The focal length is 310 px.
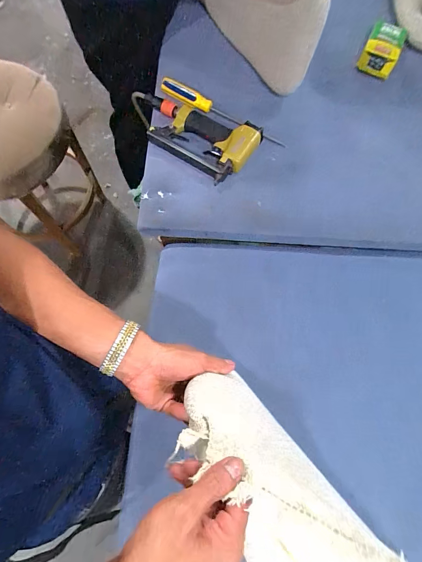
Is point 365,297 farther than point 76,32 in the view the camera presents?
No

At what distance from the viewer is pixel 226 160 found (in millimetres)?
572

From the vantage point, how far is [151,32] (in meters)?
0.738

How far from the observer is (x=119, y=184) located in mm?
1579

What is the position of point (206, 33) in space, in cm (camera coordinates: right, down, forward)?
(-1.0, -60.6, 75.4)

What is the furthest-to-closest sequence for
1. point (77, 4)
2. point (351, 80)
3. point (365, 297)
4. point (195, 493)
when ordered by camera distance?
point (77, 4) → point (351, 80) → point (365, 297) → point (195, 493)

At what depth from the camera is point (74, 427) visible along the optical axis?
0.334m

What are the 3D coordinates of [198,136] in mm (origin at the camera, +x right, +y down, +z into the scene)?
(-25, -296, 632)

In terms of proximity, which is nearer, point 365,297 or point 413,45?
point 365,297

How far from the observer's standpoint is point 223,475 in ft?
0.841

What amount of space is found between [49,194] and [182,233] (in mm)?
1234

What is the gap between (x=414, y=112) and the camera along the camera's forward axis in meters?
0.654

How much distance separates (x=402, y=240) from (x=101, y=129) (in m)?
1.596

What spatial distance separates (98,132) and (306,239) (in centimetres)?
149.6

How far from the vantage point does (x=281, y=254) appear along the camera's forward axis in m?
0.605

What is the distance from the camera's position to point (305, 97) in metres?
0.637

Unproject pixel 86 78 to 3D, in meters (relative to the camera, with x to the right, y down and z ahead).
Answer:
(-0.725, -1.182, 1.793)

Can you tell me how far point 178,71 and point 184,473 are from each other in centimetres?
88.6

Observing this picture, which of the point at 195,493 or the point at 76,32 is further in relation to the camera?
the point at 76,32

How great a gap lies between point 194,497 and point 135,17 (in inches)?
36.47

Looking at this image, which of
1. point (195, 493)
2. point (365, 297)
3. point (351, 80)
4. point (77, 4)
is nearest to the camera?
point (195, 493)

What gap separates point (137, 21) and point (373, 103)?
570mm

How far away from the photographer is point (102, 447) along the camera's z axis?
1.421 ft
